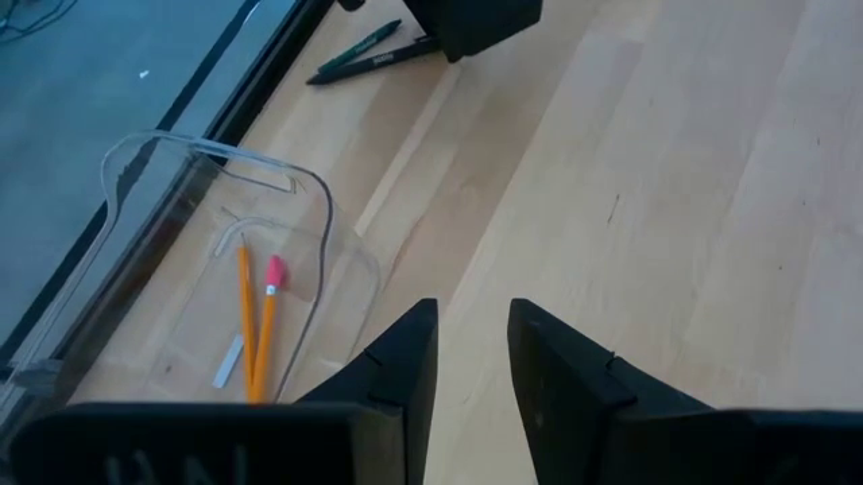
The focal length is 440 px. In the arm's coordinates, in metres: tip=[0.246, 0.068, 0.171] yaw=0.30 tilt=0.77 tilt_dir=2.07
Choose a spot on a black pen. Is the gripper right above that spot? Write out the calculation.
Black pen: pixel (426, 46)
Where the gripper would land: (507, 390)
Offset right in the image ≈ -0.050 m
Offset up in the image ≈ 0.286 m
Image right, in the arm's axes = (cos(yaw), sin(yaw)) = (cos(0.30), sin(0.30)) = (0.955, 0.296)
Image up, in the arm's axes = (-sin(yaw), cos(yaw)) = (-0.296, 0.955)
Move = offset right × image right + offset up × image up = -0.050 × (0.955, 0.296) + 0.286 × (-0.296, 0.955) = (-0.132, 0.258) m
Goal = tip + move = (0.246, 0.068) + (-0.132, 0.258) = (0.114, 0.326) m
Length of the move = √((-0.132)² + 0.258²) = 0.290 m
Lined up (within 0.02 m)? 0.290 ≥ 0.02, so no
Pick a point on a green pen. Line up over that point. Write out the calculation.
Green pen: pixel (387, 28)
Where the gripper would land: (507, 390)
Offset right in the image ≈ -0.086 m
Offset up in the image ≈ 0.314 m
Image right, in the arm's axes = (cos(yaw), sin(yaw)) = (cos(0.30), sin(0.30)) = (0.955, 0.296)
Image up, in the arm's axes = (-sin(yaw), cos(yaw)) = (-0.296, 0.955)
Move = offset right × image right + offset up × image up = -0.086 × (0.955, 0.296) + 0.314 × (-0.296, 0.955) = (-0.175, 0.274) m
Goal = tip + move = (0.246, 0.068) + (-0.175, 0.274) = (0.071, 0.342) m
Length of the move = √((-0.175)² + 0.274²) = 0.325 m
Lined up before moving (within 0.02 m)? 0.325 ≥ 0.02, so no
